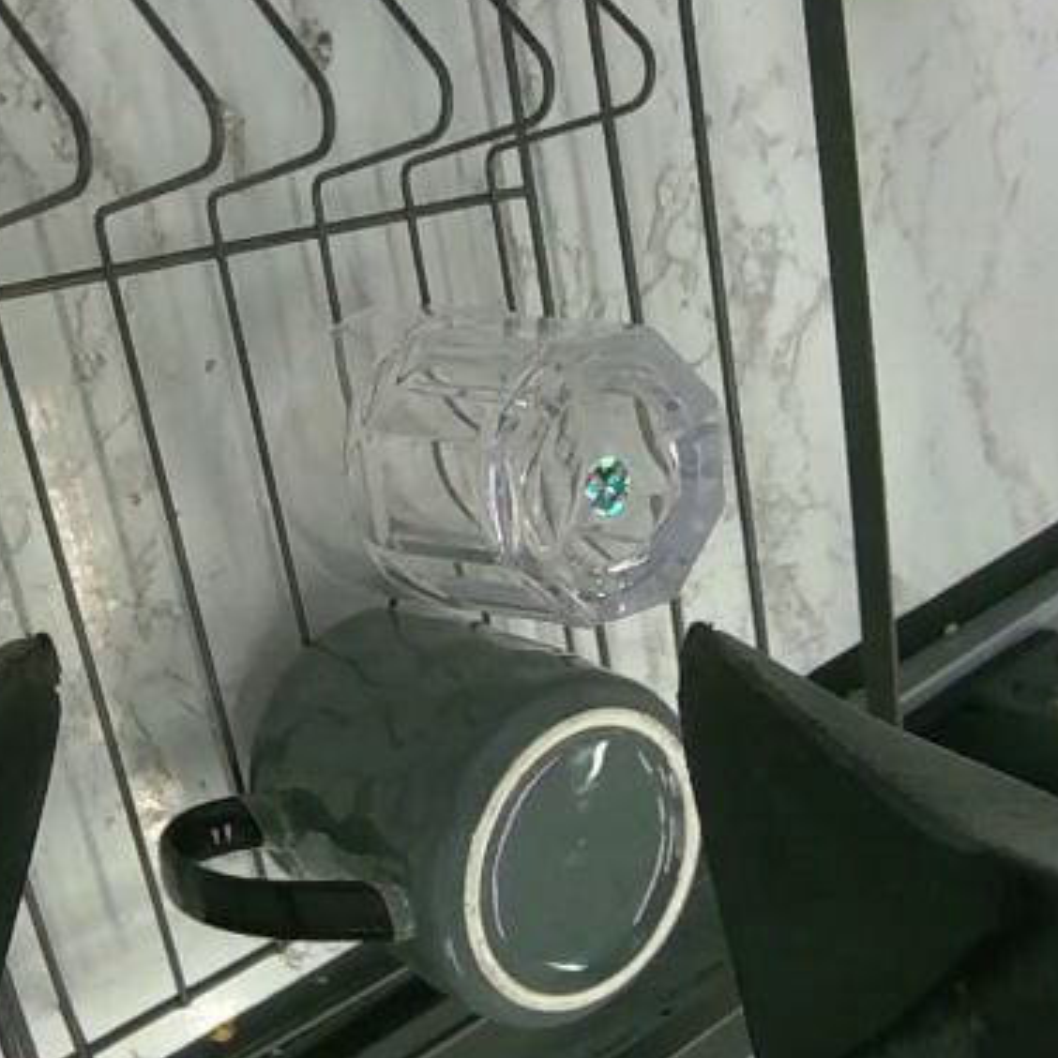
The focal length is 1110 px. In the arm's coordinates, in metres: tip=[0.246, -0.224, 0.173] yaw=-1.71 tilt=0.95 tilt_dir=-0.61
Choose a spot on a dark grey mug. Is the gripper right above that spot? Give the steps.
Dark grey mug: pixel (465, 800)
Where the gripper would land: (39, 561)
Offset right in the image ≈ 0.060 m
Offset up in the image ≈ -0.045 m
Image right, in the arm's axes = (cos(yaw), sin(yaw)) = (cos(-1.71), sin(-1.71)) = (-0.139, -0.990)
Image up, in the arm's axes = (-sin(yaw), cos(yaw)) = (0.990, -0.139)
Move = offset right · image right + offset up · image up = 0.060 · (-0.139, -0.990) + (-0.045) · (0.990, -0.139) = (-0.053, -0.053) m
Target = tip + move = (0.246, -0.224) + (-0.053, -0.053) = (0.193, -0.277) m
Length of the move = √((-0.053)² + (-0.053)²) = 0.075 m
Lined up (within 0.02 m)? 0.075 ≥ 0.02, so no
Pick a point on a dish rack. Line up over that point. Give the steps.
Dish rack: pixel (46, 142)
Where the gripper would land: (39, 561)
Offset right in the image ≈ 0.003 m
Offset up in the image ≈ 0.106 m
Image right, in the arm's axes = (cos(yaw), sin(yaw)) = (cos(-1.71), sin(-1.71)) = (-0.139, -0.990)
Image up, in the arm's axes = (-sin(yaw), cos(yaw)) = (0.990, -0.139)
Move = offset right · image right + offset up · image up = 0.003 · (-0.139, -0.990) + 0.106 · (0.990, -0.139) = (0.105, -0.018) m
Target = tip + move = (0.246, -0.224) + (0.105, -0.018) = (0.351, -0.242) m
Length of the move = √(0.105² + (-0.018)²) = 0.107 m
Lined up before moving (within 0.02 m)? 0.107 ≥ 0.02, so no
